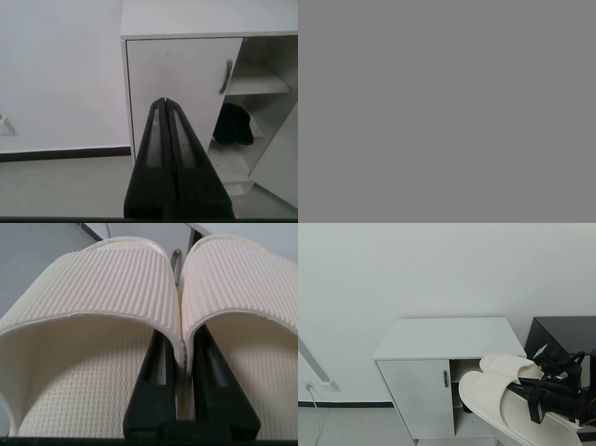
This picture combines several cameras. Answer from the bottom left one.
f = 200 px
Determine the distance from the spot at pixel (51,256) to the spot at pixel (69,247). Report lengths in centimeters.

14.1 centimeters

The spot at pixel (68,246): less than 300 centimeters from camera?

yes

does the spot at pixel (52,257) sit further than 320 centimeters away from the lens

no

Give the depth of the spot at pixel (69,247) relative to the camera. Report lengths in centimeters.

130.7 centimeters

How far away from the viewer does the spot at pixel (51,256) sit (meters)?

1.350 meters

